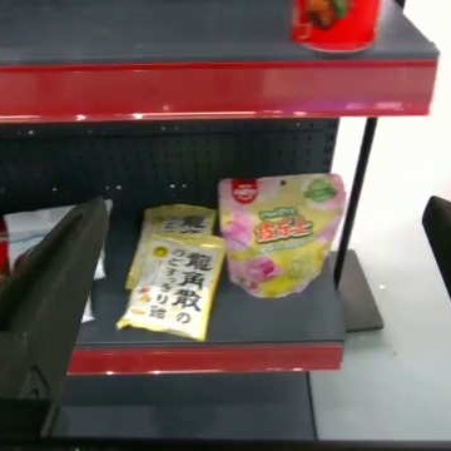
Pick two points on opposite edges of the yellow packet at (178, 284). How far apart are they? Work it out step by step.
Real size: about 12.2 cm
Edge pixels: (140, 275), (213, 293)
Size in the image = sqrt((213 - 140)^2 + (293 - 275)^2) = 75 px
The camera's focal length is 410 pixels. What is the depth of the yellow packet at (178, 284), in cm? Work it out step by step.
Depth = focal length * real size / size in the image = 410 * 12.2 / 75 = 66.7 cm
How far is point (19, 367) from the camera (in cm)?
7.3
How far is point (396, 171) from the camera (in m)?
1.653
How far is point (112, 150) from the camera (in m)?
0.728
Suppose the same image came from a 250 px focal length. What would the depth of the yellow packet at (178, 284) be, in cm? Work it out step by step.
Depth = focal length * real size / size in the image = 250 * 12.2 / 75 = 40.7 cm
